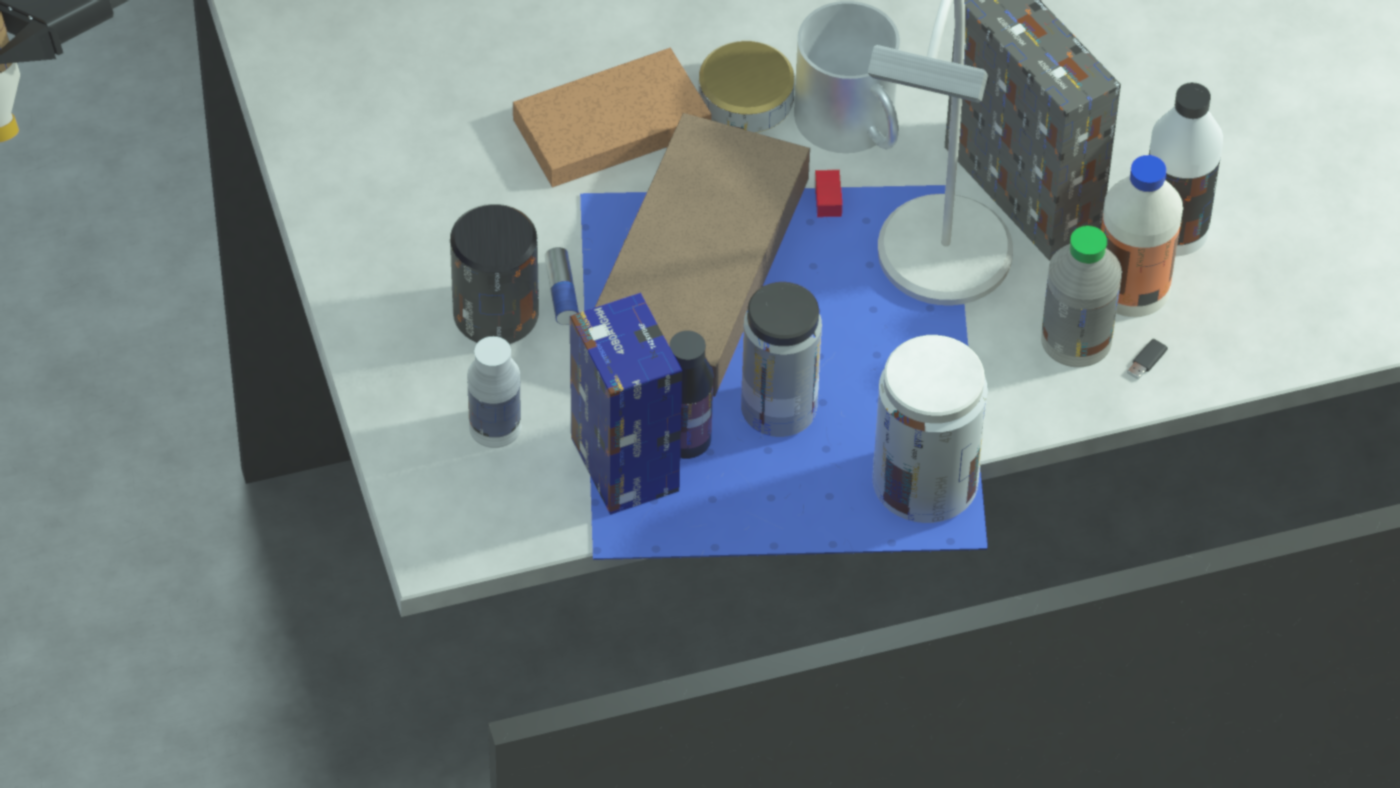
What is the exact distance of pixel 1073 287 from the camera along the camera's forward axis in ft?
13.648

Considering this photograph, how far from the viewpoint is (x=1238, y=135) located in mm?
4394

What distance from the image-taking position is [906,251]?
4.284 meters

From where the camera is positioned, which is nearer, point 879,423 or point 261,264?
point 879,423

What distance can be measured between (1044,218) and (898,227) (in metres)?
0.128

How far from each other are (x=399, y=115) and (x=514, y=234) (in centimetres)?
27.0

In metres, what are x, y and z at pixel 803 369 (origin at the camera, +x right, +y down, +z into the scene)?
(0.086, -0.020, 4.111)

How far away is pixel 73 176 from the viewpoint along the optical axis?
534.4 centimetres

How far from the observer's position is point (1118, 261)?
13.734ft

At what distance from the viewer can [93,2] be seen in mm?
4201

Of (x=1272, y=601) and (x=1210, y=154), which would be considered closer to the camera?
(x=1272, y=601)

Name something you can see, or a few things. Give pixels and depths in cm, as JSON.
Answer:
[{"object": "can", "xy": [747, 85], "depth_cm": 437.4}, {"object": "plug", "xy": [1147, 358], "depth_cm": 423.5}]

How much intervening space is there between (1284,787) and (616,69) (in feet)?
2.953

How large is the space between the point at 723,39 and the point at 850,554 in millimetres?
788

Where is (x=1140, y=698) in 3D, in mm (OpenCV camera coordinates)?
(341, 235, 3837)

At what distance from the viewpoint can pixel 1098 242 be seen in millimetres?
4145

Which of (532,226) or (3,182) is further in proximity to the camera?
(3,182)

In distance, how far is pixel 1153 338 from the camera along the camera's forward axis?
4.249 m
